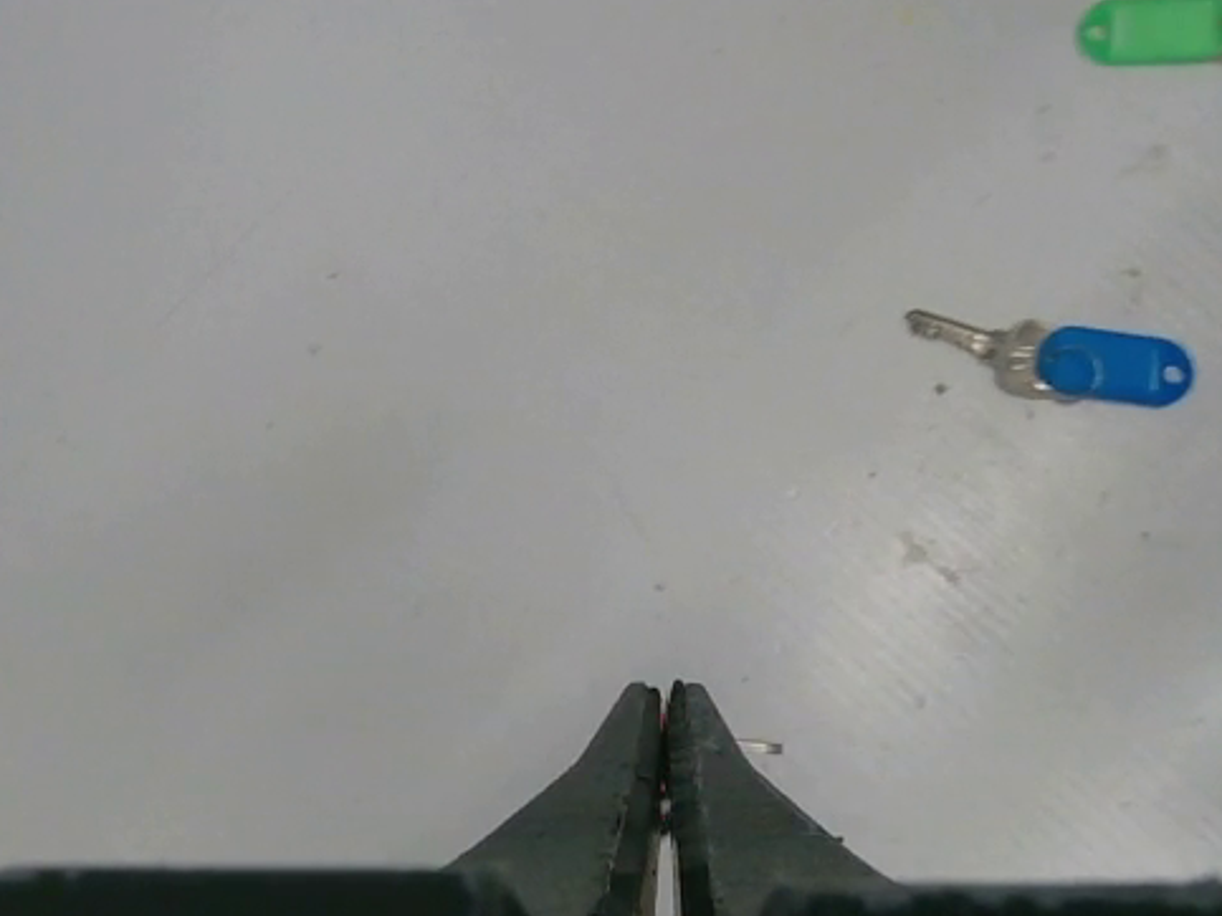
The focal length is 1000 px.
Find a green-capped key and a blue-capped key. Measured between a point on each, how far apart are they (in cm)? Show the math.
Green-capped key: at (1185, 26), depth ~ 32.0 cm
Blue-capped key: at (1038, 363), depth ~ 31.5 cm
Gap in the image plane ~ 12.3 cm
Depth gap = 32.0 - 31.5 = 0.5 cm
Straight-line distance = sqrt(gap in the image plane**2 + depth gap**2) = sqrt(12.3**2 + 0.5**2) = 12.3 cm
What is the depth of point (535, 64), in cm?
34.4
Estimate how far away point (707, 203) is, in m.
0.333
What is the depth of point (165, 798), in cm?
32.9
